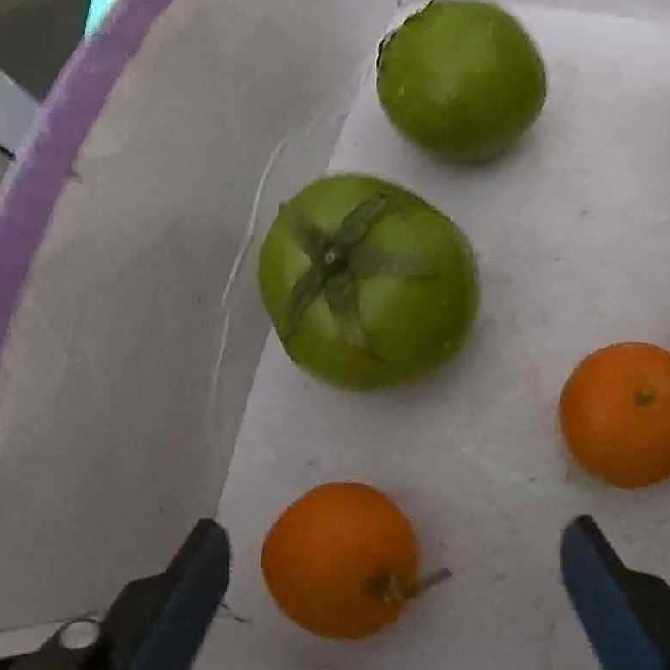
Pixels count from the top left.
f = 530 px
[INFO] the green tomato at (367, 280) width (mm): 67
[INFO] the green tomato at (367, 280) depth value (mm): 140
